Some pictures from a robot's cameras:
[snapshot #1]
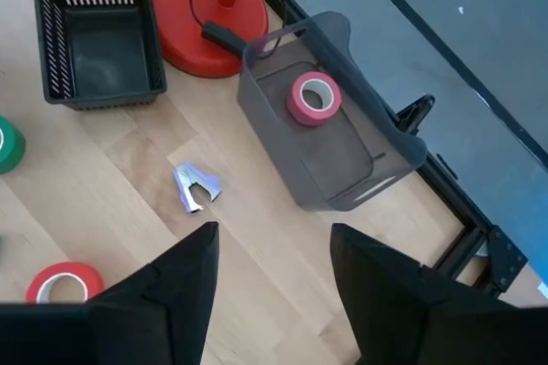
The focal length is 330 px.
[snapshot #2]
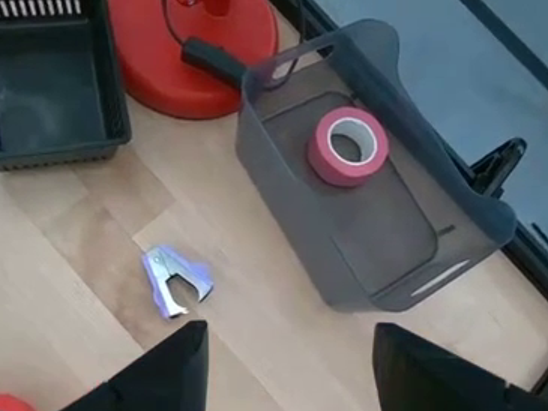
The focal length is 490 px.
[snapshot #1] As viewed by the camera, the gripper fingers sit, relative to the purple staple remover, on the right.
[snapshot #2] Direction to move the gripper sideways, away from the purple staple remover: right.
